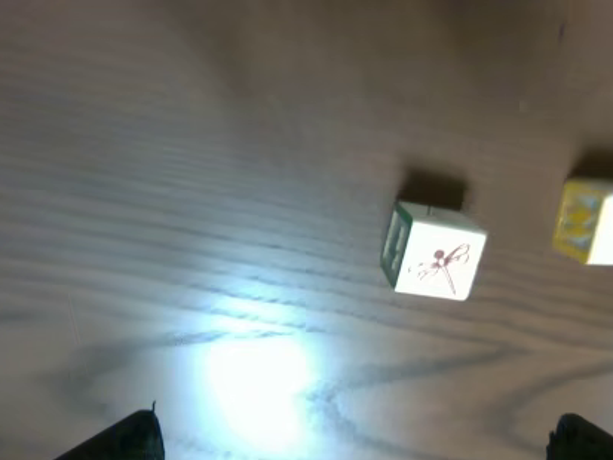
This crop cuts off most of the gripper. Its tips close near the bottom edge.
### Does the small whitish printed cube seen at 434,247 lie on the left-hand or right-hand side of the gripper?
Right.

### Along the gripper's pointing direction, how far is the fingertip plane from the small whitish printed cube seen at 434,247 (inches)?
3.6 in.

